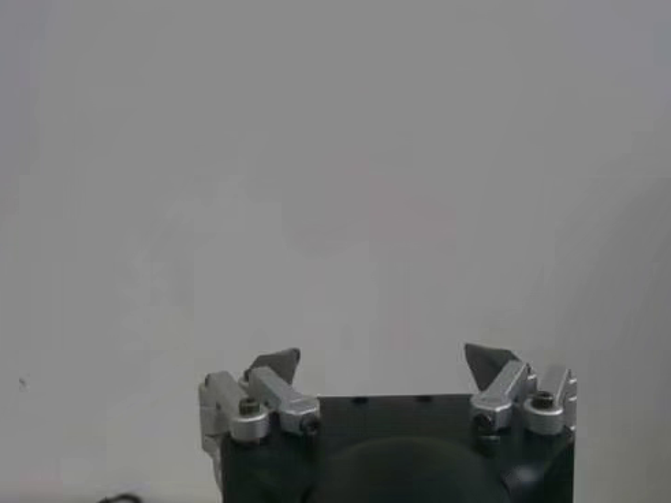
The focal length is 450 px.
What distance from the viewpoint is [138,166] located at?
1.394 ft

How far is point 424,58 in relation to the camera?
0.398 m

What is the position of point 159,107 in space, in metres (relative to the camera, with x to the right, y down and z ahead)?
(-0.156, -0.128, 0.414)

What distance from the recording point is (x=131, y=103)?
414 millimetres

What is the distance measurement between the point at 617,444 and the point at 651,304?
0.505 feet

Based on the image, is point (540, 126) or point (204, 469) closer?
point (540, 126)

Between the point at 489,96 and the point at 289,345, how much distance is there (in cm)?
30.2

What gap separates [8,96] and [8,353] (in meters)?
0.244

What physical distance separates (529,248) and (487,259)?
42 mm

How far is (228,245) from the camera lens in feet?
1.423

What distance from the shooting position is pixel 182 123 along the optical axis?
0.416 metres

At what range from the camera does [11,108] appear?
41.8 cm

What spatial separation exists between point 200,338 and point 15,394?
0.652ft

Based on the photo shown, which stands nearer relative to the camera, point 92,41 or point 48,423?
point 92,41

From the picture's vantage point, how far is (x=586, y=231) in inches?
16.38

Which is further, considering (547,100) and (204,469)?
(204,469)

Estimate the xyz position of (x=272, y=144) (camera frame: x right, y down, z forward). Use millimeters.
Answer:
(-56, -97, 416)

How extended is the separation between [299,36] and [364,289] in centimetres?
23.4

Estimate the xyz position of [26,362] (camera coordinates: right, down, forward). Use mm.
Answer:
(-306, 111, 467)

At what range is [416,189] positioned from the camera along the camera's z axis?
0.417 metres

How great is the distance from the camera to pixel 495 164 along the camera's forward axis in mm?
410
